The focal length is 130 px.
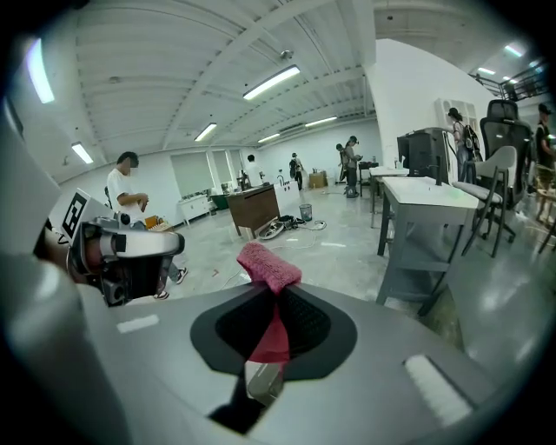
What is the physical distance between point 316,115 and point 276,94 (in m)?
1.994

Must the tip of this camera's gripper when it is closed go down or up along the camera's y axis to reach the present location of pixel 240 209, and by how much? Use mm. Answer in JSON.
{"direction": "up", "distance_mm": 151}

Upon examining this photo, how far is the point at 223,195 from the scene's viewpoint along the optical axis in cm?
482.4

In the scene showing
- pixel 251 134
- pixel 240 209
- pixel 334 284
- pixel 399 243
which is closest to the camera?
pixel 399 243

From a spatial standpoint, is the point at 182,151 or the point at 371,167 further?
the point at 182,151

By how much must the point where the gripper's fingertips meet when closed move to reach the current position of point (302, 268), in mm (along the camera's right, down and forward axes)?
(256, 483, 1152)

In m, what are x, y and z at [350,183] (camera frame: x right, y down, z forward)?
(1.952, -0.867, 3.227)

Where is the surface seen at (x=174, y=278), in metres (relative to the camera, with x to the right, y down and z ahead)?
(-1.323, 0.798, 1.319)

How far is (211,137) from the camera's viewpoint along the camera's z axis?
4.320 meters

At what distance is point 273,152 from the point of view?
5.372 meters

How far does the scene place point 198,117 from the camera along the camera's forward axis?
8.641ft

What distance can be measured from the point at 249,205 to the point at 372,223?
72.65 inches

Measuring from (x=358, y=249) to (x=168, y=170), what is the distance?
18.455 ft

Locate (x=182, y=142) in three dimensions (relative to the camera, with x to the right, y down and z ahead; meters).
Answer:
(-3.449, -2.645, 3.772)

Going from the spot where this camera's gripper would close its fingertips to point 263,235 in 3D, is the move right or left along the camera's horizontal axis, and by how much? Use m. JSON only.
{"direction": "left", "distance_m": 0.216}

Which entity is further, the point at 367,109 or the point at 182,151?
the point at 182,151

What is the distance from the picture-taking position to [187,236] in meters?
2.884

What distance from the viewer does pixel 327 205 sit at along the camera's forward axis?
301.1 centimetres

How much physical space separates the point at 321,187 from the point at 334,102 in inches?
125.76

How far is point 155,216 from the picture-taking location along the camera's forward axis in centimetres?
318.7

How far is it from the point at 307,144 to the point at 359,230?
454.5cm

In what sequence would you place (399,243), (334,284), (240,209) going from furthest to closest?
(240,209), (334,284), (399,243)

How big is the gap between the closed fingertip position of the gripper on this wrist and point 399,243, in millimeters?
699

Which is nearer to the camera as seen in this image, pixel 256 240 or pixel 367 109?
pixel 256 240

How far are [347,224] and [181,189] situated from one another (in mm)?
5290

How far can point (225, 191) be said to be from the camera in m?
5.683

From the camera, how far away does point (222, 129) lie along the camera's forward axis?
152.30 inches
